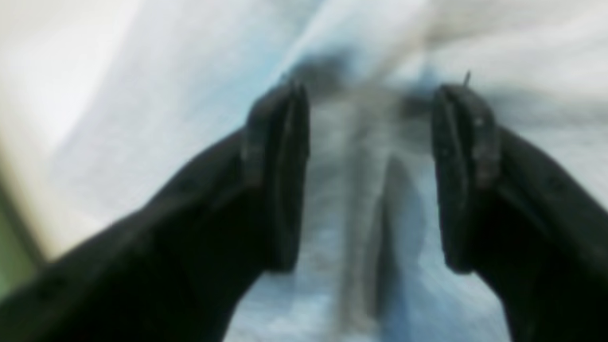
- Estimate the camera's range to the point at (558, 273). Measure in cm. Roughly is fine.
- Close to 6 cm.
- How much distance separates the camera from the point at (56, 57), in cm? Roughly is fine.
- About 22 cm.
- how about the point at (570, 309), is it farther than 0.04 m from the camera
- Yes
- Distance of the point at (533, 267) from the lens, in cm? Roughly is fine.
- About 7 cm from the camera.
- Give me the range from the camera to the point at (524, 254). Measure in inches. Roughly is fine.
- 3 in, roughly.
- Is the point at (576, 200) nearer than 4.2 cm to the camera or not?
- No
